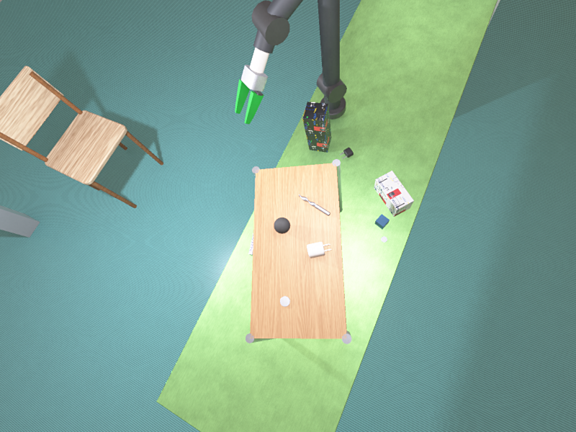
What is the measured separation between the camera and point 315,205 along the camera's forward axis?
768mm

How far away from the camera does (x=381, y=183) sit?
1.060m

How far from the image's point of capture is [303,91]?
7.894ft

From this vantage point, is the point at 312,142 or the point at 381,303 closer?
the point at 381,303

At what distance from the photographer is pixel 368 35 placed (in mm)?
1367

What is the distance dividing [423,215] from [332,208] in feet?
4.528

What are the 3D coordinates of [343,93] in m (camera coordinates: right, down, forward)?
(0.205, -0.448, 1.157)

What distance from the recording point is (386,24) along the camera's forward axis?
1.370 m

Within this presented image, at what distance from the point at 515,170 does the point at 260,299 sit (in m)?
1.948

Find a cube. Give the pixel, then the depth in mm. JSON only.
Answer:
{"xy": [381, 221], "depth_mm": 1059}

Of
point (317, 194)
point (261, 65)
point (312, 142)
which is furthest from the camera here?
point (312, 142)

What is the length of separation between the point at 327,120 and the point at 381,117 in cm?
26.6

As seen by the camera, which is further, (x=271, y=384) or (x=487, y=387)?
(x=487, y=387)

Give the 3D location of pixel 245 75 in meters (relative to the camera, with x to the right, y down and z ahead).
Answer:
(-0.130, -0.434, 0.971)

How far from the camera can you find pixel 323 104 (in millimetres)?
1047

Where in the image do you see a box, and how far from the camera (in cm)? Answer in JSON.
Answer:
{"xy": [317, 126], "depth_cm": 106.6}

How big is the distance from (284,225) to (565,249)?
1.850 metres

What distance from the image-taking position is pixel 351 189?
1151 millimetres

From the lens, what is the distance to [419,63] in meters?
1.275
